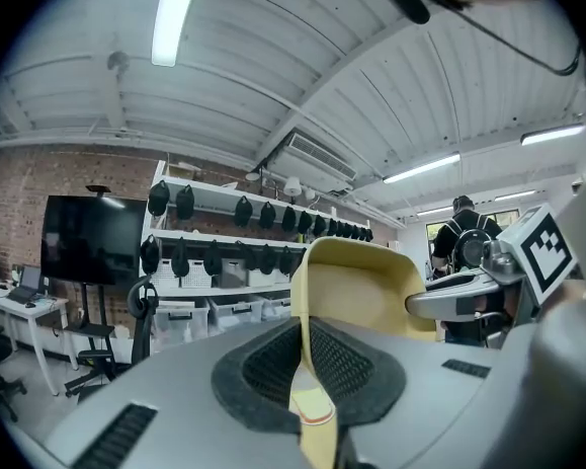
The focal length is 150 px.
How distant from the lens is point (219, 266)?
1095 millimetres

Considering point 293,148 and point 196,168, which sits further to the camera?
point 293,148

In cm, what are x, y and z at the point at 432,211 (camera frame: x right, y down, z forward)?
(396.2, -70.9, 339.8)

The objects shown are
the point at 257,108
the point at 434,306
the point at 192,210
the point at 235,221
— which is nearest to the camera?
the point at 434,306

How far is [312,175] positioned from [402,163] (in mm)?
1579

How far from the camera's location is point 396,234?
4.957 m

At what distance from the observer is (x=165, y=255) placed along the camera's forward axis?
1.357 meters

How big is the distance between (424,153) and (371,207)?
1.623 m

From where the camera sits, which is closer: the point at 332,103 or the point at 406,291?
the point at 406,291

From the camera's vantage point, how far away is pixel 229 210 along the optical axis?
1787mm

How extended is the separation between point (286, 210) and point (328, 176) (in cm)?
113.6

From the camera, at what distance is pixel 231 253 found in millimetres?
1585

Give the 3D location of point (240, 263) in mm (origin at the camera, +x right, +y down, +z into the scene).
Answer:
(-437, 241, 1225)

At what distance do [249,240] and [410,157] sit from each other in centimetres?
269.9

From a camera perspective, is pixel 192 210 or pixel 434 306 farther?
pixel 192 210

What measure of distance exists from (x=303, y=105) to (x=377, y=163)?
1.672 metres

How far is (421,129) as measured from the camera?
1387 mm

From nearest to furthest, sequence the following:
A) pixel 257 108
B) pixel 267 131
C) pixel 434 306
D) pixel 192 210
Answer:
pixel 434 306, pixel 192 210, pixel 257 108, pixel 267 131

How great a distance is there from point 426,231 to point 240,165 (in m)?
5.909

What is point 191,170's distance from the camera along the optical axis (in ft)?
3.803

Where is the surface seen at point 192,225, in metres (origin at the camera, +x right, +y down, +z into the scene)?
(-1.150, -0.111, 1.603)

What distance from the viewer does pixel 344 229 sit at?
2.090 m

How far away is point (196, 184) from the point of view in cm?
112.1
